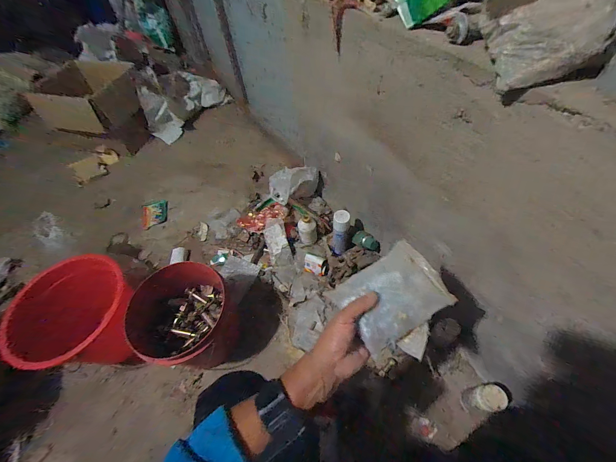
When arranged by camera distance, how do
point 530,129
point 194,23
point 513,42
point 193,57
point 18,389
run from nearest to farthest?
point 513,42
point 530,129
point 18,389
point 194,23
point 193,57

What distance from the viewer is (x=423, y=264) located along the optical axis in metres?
0.430

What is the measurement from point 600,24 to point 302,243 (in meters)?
0.846

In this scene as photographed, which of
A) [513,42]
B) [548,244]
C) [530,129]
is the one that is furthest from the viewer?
[548,244]

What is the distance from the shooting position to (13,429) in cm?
63.9

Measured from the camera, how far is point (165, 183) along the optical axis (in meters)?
1.604

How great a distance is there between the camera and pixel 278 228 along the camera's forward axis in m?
1.003

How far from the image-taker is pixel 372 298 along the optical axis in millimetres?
369

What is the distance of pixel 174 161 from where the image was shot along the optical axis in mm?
1584

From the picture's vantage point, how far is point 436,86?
45.5cm

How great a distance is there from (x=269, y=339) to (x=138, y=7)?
1951mm

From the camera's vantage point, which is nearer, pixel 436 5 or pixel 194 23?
pixel 436 5

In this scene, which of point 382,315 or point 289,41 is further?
point 289,41

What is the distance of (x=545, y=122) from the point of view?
0.346 metres

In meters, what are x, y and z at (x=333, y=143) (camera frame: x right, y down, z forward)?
(0.087, -0.304, 0.952)

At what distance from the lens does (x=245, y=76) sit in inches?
53.56

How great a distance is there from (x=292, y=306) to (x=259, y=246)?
0.268m

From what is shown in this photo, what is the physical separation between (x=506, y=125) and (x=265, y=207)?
2.698 feet

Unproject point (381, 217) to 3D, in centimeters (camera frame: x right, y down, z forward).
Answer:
(23.3, -4.3, 87.5)

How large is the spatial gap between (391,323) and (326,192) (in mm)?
762

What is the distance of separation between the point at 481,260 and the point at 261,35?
1118 mm

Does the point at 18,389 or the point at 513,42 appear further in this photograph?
the point at 18,389

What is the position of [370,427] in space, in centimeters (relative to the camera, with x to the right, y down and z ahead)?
(16.5, 51.8, 72.0)
